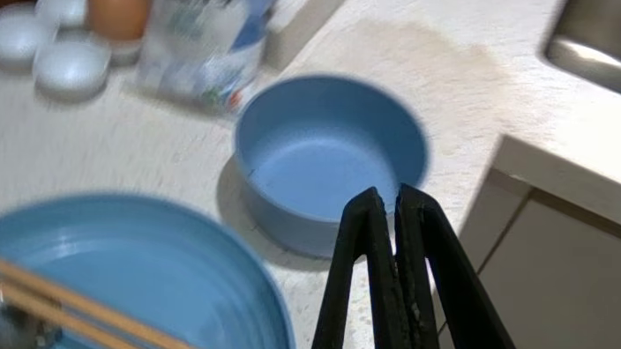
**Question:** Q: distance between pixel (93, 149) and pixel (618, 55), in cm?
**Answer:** roughly 80.7 centimetres

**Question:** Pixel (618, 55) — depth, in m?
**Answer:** roughly 0.876 metres

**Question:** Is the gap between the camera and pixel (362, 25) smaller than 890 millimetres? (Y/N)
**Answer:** Y

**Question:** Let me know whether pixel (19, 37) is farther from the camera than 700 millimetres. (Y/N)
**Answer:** N

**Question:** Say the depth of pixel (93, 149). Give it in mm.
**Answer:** roughly 396 millimetres

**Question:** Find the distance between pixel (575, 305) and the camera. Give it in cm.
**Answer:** roughly 54.6 centimetres

